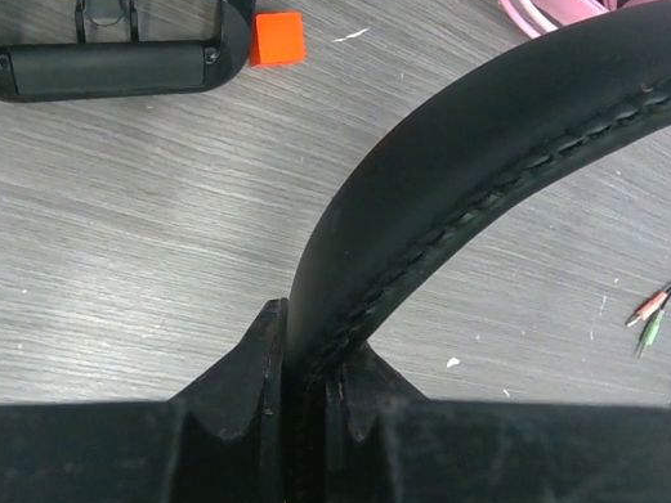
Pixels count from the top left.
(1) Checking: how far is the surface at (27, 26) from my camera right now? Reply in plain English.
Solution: Around 262 mm.
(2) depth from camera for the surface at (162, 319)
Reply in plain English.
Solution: That's 319 mm.
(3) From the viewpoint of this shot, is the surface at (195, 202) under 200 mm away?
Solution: No
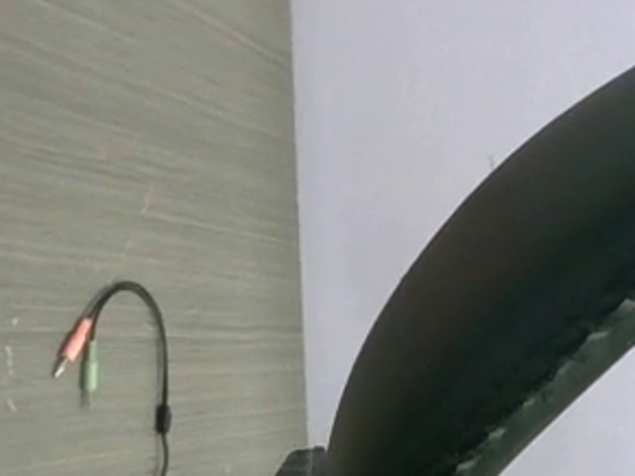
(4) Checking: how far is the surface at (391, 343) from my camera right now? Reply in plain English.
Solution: Around 93 mm.
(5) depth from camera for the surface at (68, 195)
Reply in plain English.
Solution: That's 646 mm.
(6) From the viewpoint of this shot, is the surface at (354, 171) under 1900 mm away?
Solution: Yes
